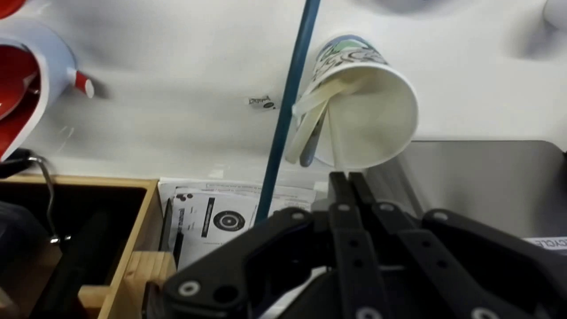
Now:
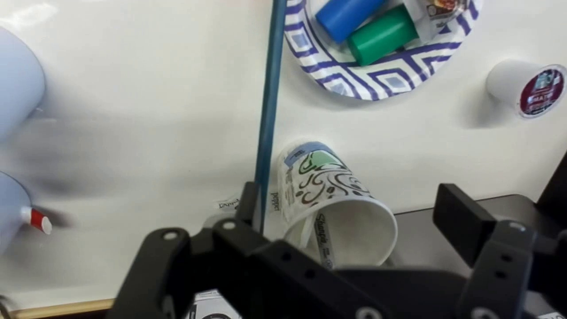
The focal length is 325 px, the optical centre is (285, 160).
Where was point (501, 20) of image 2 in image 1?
out of view
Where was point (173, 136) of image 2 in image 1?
[215, 17]
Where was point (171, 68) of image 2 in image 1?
out of view
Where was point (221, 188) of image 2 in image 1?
[253, 84]
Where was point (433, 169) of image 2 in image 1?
[465, 99]
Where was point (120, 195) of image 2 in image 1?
[157, 74]
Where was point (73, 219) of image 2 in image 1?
[112, 92]
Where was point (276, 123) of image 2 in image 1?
[318, 19]
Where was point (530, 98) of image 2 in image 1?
out of view
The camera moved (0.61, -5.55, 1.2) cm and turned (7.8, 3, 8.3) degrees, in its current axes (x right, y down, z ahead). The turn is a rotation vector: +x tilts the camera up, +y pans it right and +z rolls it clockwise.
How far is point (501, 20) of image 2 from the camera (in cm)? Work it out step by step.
In image 1: out of view, so can't triangulate
Depth by eye ≈ 28.6 cm
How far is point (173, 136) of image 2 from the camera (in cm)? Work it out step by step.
In image 1: (215, 17)
Lens distortion: small
Without the rotation = (215, 17) rotated by (-7.8, -3, -8.3) degrees = (184, 78)
Disparity in y = 78 - 136 = -58 px
Pixels from centre = 78 - 160 = -82 px
Depth = (focal length · move down - pixels from centre · move ahead) / disparity = (325 · (-5.55) - (-82) · 1.2) / (-58) = (-1803.75 - (-98.4)) / (-58) = -1705.35 / (-58) = 29.4 cm
